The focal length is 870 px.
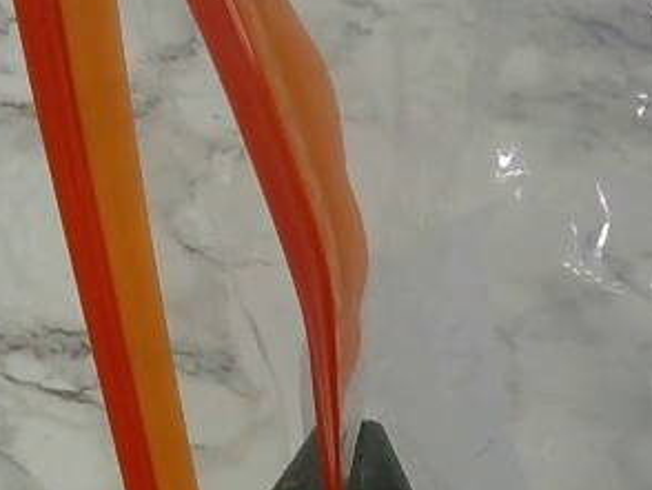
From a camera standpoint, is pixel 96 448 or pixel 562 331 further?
pixel 96 448

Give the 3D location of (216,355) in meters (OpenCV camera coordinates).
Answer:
(-0.036, 0.037, 0.286)

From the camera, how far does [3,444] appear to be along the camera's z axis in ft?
1.039

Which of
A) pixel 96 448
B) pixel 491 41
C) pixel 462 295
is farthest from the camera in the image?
pixel 96 448

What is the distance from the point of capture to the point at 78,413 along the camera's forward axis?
1.001ft

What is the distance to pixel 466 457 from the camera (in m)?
0.275

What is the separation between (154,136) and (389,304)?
87 millimetres

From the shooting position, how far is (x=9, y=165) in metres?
0.283

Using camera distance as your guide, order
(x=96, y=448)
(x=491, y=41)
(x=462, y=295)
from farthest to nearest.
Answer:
(x=96, y=448), (x=462, y=295), (x=491, y=41)

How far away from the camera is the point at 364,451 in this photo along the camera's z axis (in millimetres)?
125

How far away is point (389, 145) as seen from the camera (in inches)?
9.95

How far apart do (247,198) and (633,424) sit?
13.7 cm

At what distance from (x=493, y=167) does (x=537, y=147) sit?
1.4 cm

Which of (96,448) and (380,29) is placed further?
(96,448)

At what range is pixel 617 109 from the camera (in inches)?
9.25

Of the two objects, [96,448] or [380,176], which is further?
[96,448]

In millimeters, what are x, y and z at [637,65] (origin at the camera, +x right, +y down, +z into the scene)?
(83, -48, 231)

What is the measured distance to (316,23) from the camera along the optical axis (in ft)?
0.812

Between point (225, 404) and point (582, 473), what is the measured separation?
119 mm

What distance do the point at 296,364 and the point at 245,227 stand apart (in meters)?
0.047

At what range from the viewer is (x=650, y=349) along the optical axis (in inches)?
9.88

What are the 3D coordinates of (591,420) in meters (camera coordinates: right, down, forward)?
(0.082, 0.054, 0.262)

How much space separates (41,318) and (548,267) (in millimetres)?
168
